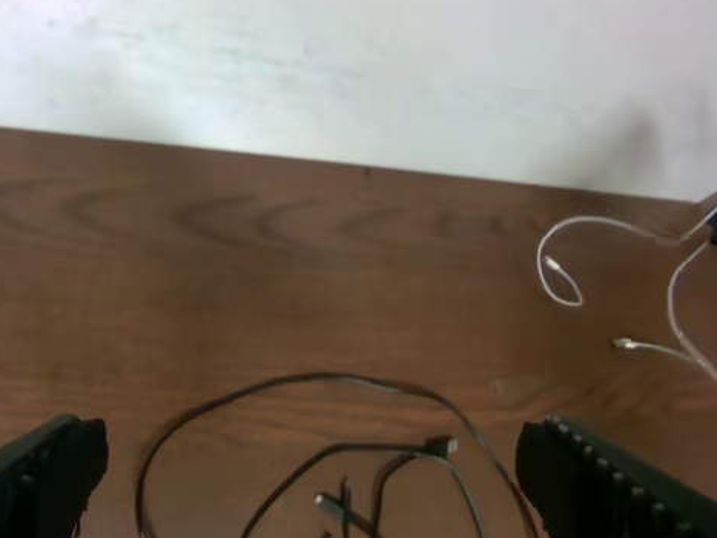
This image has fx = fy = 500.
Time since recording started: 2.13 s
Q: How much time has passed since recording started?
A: 2.13 seconds have passed since recording started.
Q: Please report the distance between the lens and the pale wall at (x=312, y=68). [metres] Digits only.
A: 0.525
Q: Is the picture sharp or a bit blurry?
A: The picture is a bit blurry, with soft detail.
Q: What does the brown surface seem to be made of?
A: wood, or a wood-look finish
Q: Depth reading at the spot at (x=260, y=463) (metres)? Digits only.
A: 0.450
Q: Tell which is farther away: the spot at (x=624, y=302) or the spot at (x=337, y=272).
A: spot at (x=624, y=302)
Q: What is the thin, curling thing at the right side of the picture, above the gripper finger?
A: a white cable
Q: Which is farther from the spot the photo was taken from, the spot at (x=337, y=260) or the spot at (x=201, y=518)?
A: spot at (x=337, y=260)
